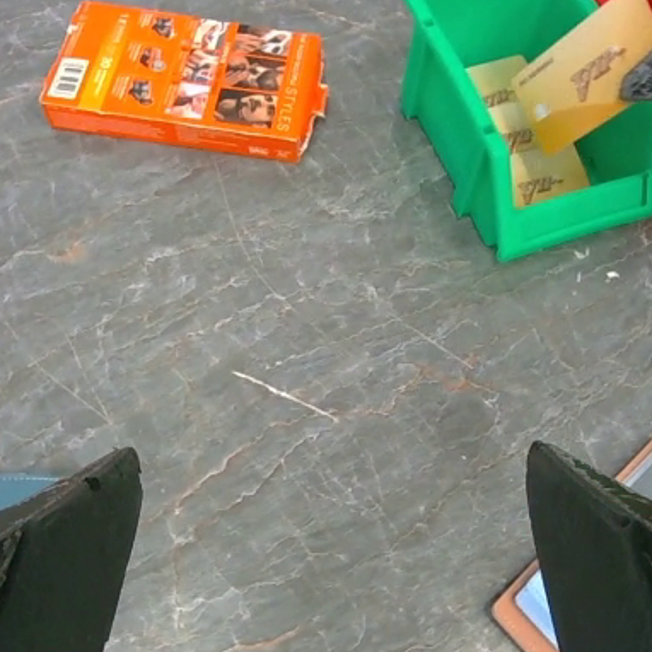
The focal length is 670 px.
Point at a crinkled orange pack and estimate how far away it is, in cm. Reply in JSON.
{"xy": [181, 79], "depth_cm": 45.4}
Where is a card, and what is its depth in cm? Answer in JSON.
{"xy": [567, 91], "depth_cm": 37.9}
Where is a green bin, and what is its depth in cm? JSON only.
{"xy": [480, 17], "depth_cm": 45.3}
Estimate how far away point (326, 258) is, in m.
0.433
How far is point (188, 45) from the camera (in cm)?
46.6
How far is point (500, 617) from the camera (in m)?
0.347
